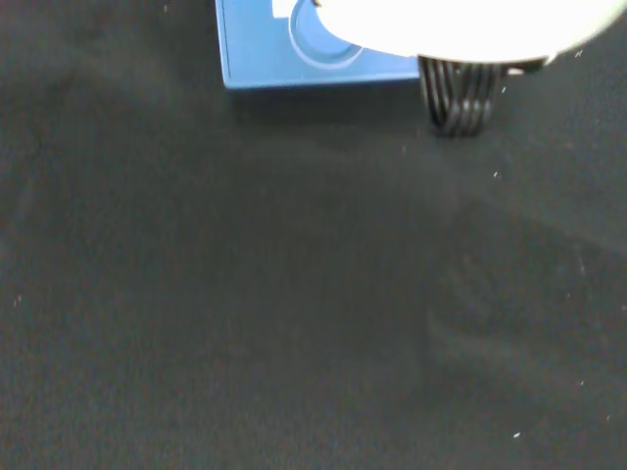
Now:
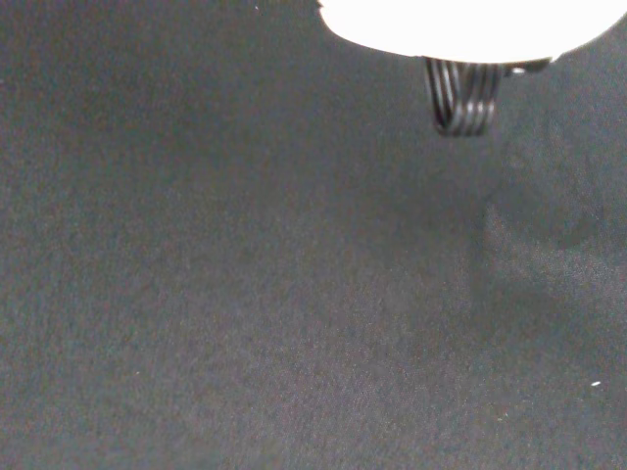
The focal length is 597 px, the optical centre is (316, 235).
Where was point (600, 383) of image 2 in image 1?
[519, 434]
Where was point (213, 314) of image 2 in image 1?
[240, 400]
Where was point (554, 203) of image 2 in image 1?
[471, 307]
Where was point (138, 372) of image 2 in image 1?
[186, 447]
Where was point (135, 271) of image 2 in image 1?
[184, 371]
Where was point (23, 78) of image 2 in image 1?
[109, 241]
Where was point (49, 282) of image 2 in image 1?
[122, 383]
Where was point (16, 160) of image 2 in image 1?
[102, 296]
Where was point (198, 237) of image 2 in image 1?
[228, 343]
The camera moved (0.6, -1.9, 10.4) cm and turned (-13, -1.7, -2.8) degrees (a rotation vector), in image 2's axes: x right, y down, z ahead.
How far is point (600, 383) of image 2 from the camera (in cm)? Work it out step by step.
Same point in image 1: (519, 434)
Lens distortion: small
With the camera's turn undone = (519, 434) rotated by (13, 1.7, 2.8) degrees = (522, 303)
Shift in y = 303 - 383 = -80 px
Pixels from centre = 303 - 235 = 68 px
Depth = (focal length * move down - pixels from centre * move ahead) / shift = (597 * (-1.9) - 68 * 10.4) / (-80) = (-1134.3 - 707.2) / (-80) = -1841.5 / (-80) = 23.0 cm
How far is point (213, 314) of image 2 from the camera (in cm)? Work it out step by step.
Same point in image 1: (240, 400)
Lens distortion: small
With the camera's turn undone = (240, 400) rotated by (13, 1.7, 2.8) degrees = (256, 257)
Shift in y = 257 - 314 = -57 px
Pixels from centre = 257 - 235 = 22 px
Depth = (focal length * move down - pixels from centre * move ahead) / shift = (597 * (-1.9) - 22 * 10.4) / (-57) = (-1134.3 - 228.8) / (-57) = -1363.1 / (-57) = 23.9 cm
